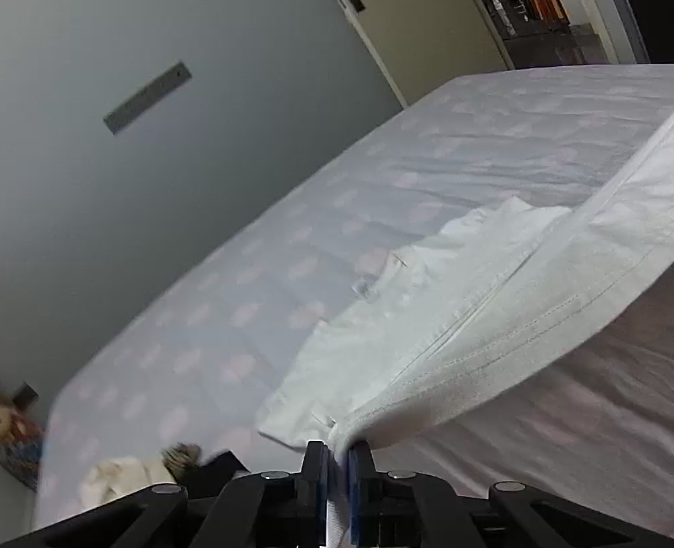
**Question:** depth of the spot at x=333, y=266
[metres]
**Answer:** 0.93

**Question:** What is the distance between the camera and the wall at x=4, y=109, in metres?
**Answer:** 1.62

**Question:** how far between the spot at x=190, y=144 and the wall at x=4, y=109
[metres]
**Answer:** 0.83

**Question:** Depth of the spot at x=45, y=85 from the viewer, in metres?
**Answer:** 1.69

**Question:** How do the spot at x=190, y=144 and the spot at x=666, y=76 compare, which is closer to the camera?
**Answer:** spot at x=666, y=76

**Question:** Give the depth of the spot at x=132, y=38 relative to the camera. [metres]
**Answer:** 1.81

**Question:** The spot at x=182, y=194 — depth, in metres?
**Answer:** 2.03

